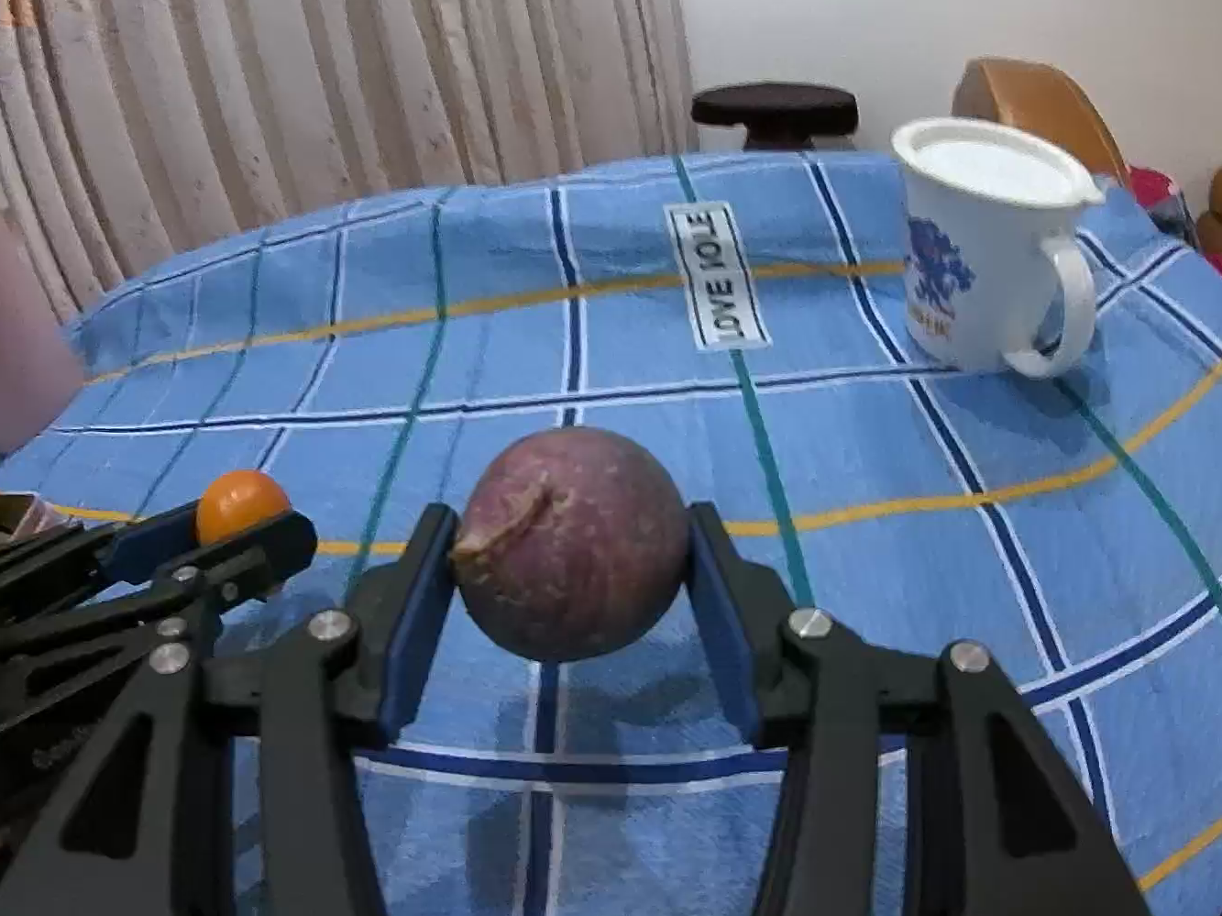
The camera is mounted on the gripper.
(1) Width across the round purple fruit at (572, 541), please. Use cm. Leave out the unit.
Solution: 4.2
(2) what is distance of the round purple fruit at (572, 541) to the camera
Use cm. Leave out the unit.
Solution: 9.1
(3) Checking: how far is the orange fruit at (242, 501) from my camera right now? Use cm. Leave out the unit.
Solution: 15.1
